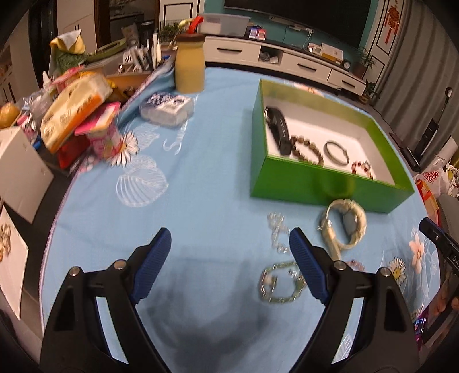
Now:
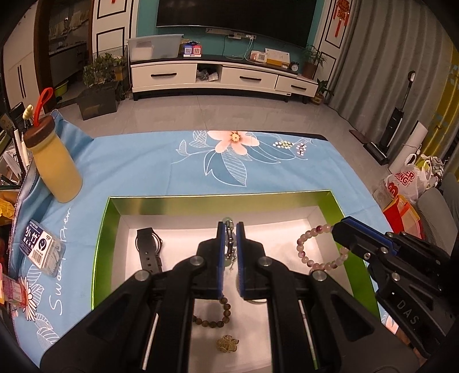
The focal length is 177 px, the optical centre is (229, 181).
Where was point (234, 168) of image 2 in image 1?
hidden
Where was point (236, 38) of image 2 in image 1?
[296, 29]
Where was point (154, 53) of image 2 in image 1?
[222, 30]
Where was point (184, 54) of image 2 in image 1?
[250, 36]
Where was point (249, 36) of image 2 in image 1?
[308, 29]
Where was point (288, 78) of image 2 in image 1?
[340, 73]
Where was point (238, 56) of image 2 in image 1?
[297, 46]
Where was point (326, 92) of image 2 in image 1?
[373, 94]
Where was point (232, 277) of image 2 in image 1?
[321, 146]
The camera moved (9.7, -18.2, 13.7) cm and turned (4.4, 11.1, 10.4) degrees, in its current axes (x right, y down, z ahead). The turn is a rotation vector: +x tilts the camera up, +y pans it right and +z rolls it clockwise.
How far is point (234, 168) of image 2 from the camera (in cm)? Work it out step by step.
Same point in image 1: hidden, so can't triangulate
Estimated depth ≈ 32.0 cm
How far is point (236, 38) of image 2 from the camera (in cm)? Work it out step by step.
Same point in image 1: (296, 29)
Lens distortion: too large to triangulate
Estimated depth ≈ 140.1 cm
